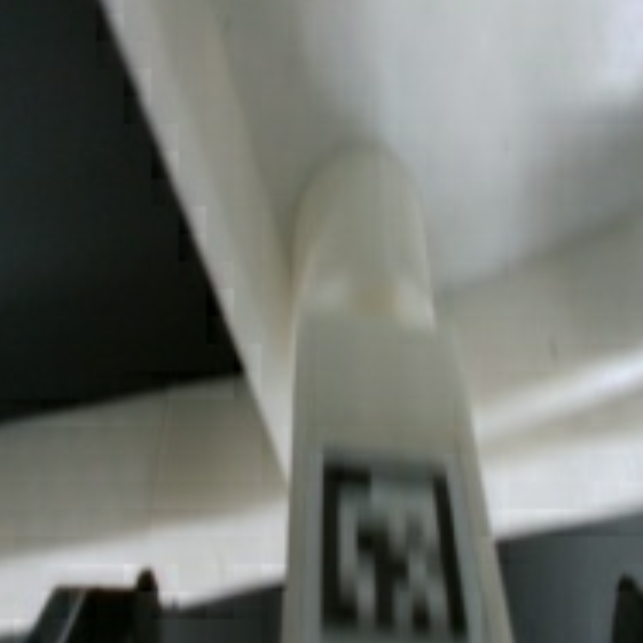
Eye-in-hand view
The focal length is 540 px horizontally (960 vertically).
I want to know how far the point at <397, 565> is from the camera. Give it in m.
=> 0.080 meters.
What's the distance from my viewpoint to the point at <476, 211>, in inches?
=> 5.3 inches.
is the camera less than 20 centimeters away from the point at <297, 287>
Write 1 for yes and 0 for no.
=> 1
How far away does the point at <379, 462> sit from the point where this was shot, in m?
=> 0.088 meters.
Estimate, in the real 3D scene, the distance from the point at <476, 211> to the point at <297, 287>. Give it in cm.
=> 4.7 centimeters.
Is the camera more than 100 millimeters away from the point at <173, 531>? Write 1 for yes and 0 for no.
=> 1
